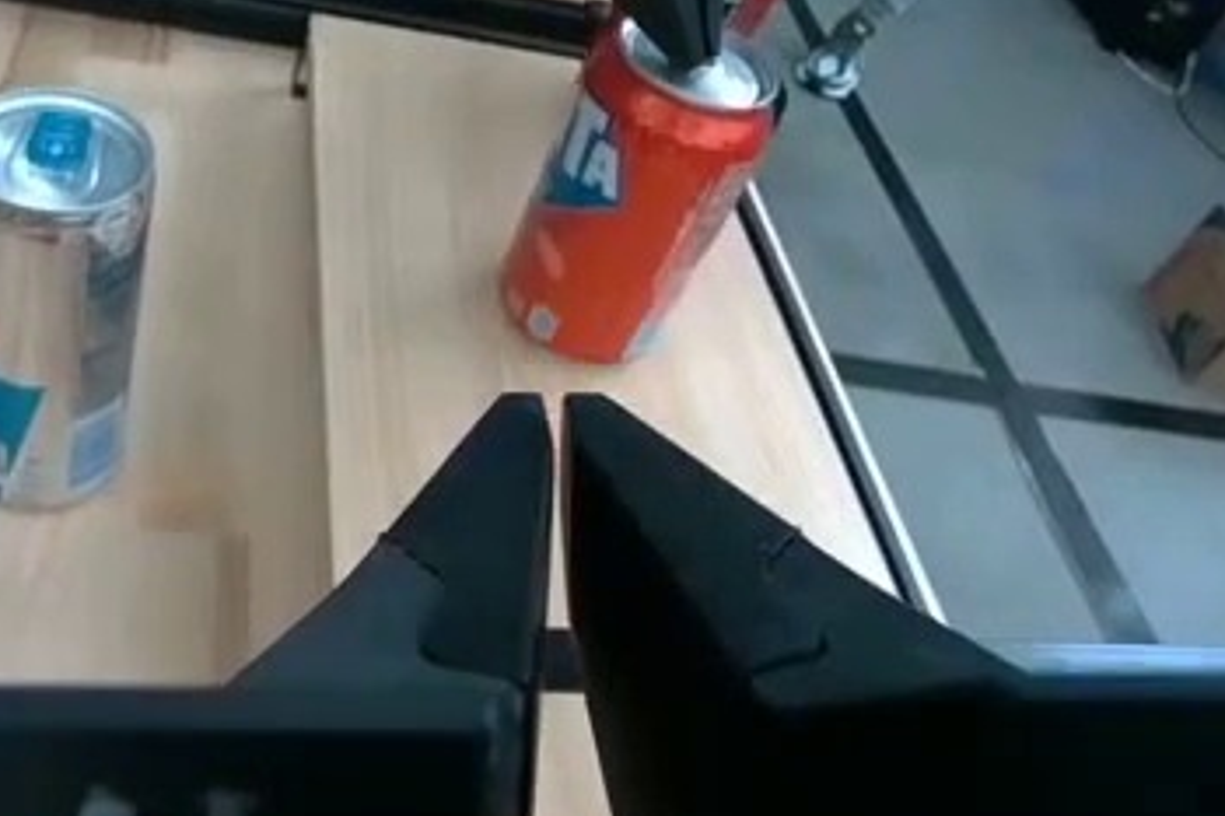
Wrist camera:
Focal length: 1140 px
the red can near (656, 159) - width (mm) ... 64
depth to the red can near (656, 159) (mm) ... 376
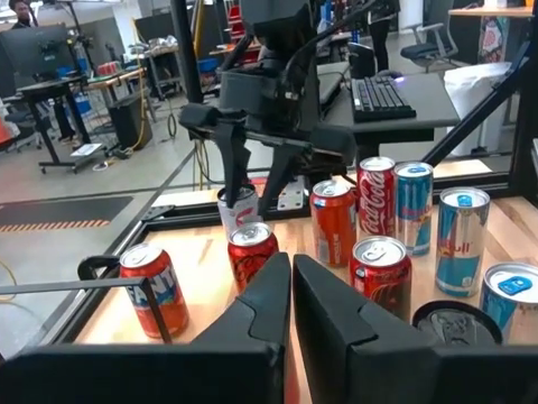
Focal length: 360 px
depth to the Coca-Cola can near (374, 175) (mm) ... 570
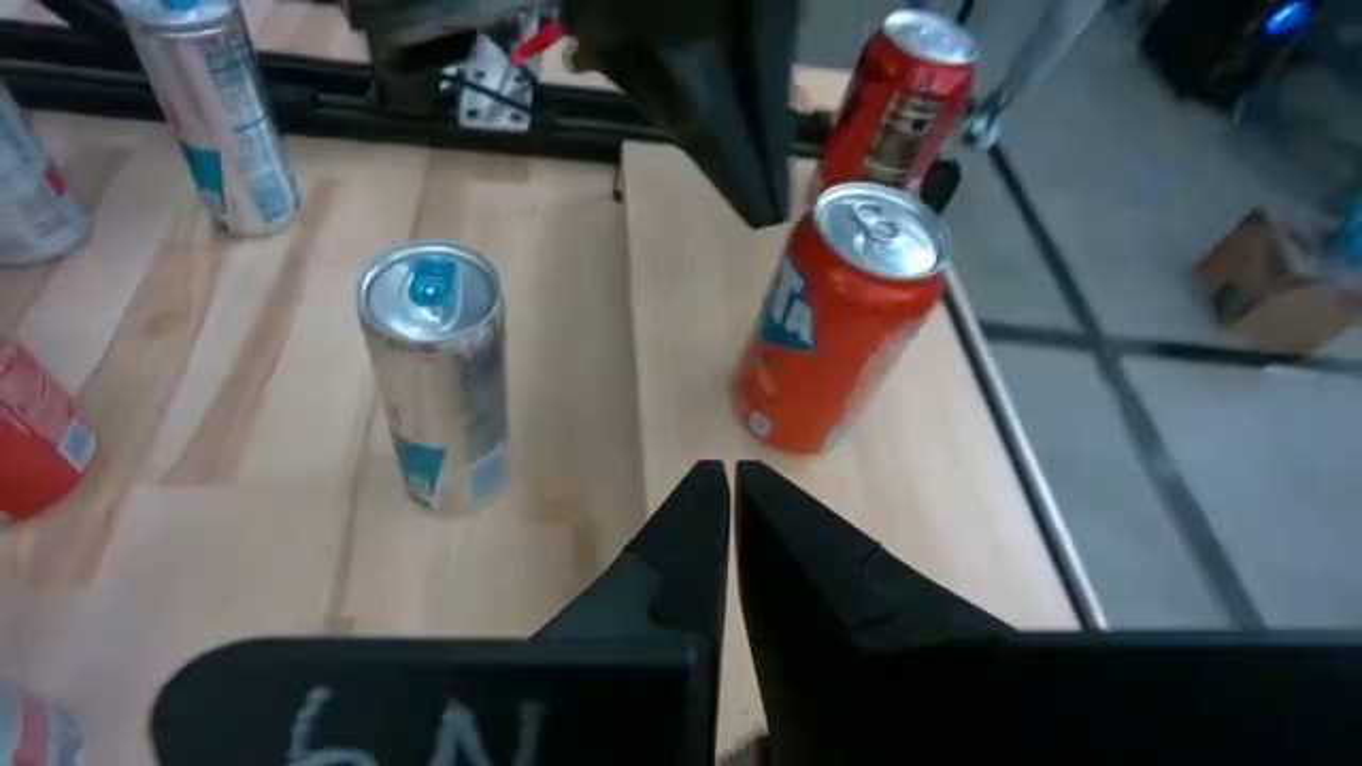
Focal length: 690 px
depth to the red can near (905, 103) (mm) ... 377
